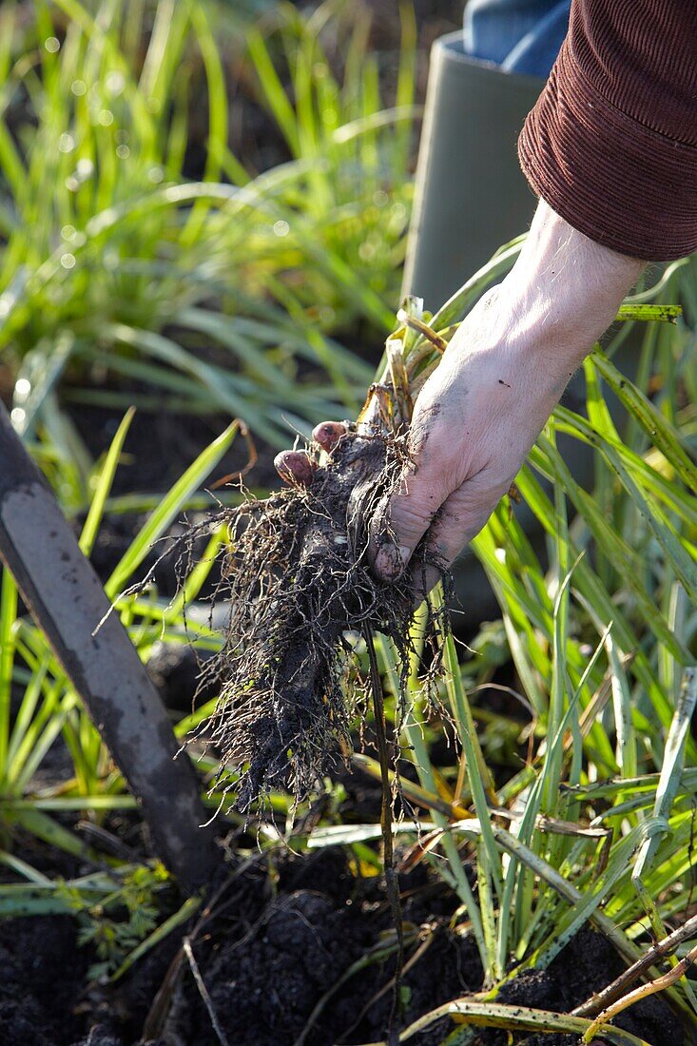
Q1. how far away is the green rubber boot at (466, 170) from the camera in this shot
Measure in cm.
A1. around 93.0 centimeters

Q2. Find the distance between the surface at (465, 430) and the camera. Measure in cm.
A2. around 58.5 centimeters

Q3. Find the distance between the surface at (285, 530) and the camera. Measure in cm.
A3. around 64.0 centimeters

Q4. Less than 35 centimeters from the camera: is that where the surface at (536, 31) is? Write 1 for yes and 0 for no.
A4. 0

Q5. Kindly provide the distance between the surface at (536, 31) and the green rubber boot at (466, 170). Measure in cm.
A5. around 10.5 centimeters

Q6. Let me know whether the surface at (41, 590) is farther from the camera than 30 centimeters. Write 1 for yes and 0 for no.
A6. 1

